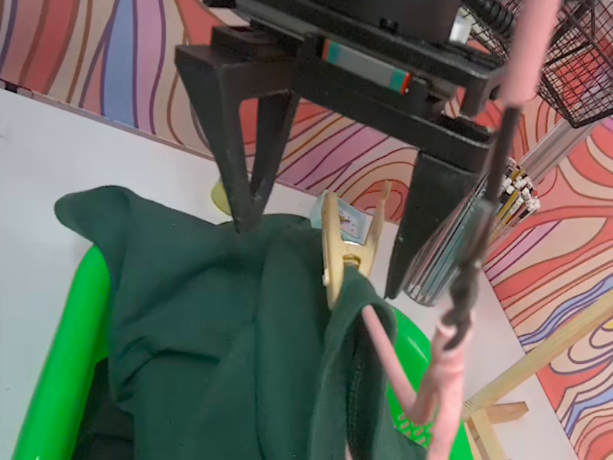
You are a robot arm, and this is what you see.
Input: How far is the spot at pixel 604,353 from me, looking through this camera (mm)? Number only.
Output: 651
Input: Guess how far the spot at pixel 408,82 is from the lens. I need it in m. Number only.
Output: 0.170
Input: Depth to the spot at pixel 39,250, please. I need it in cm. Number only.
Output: 40.7
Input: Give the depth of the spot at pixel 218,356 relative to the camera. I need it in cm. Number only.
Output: 27.2
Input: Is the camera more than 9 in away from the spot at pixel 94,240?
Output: Yes.
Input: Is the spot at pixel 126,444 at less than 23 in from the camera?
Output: Yes.
